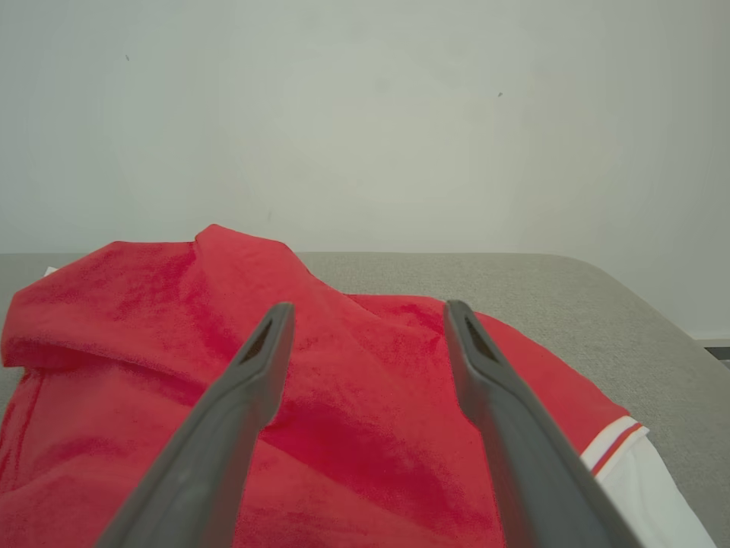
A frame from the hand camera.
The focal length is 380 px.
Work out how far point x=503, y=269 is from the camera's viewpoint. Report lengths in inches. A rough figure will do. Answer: About 19 in
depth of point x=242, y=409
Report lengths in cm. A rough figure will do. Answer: About 8 cm
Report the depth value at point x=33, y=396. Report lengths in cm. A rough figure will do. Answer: About 26 cm
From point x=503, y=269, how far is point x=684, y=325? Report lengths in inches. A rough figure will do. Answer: About 25 in
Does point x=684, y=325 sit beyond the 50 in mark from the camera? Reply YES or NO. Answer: NO
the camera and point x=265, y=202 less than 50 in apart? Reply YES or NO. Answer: YES
